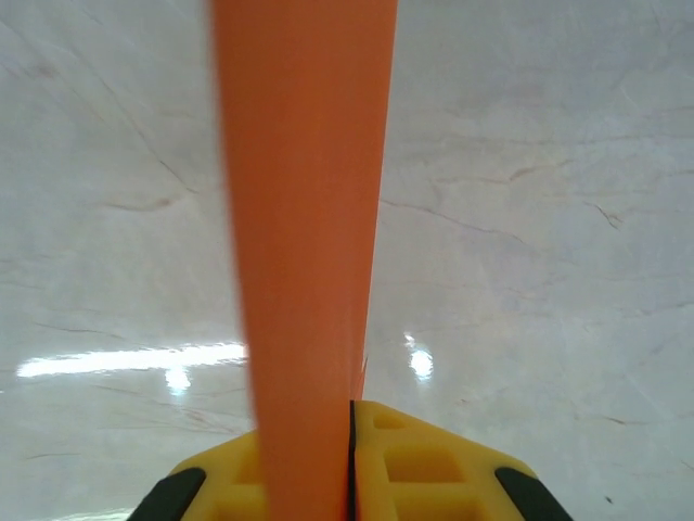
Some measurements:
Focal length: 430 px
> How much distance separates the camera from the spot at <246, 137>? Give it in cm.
15.3 cm.
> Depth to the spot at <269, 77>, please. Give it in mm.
148 mm.
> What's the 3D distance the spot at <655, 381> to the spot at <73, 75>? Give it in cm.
29.1 cm.
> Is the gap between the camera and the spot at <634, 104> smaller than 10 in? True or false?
True.
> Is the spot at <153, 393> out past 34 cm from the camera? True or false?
False.
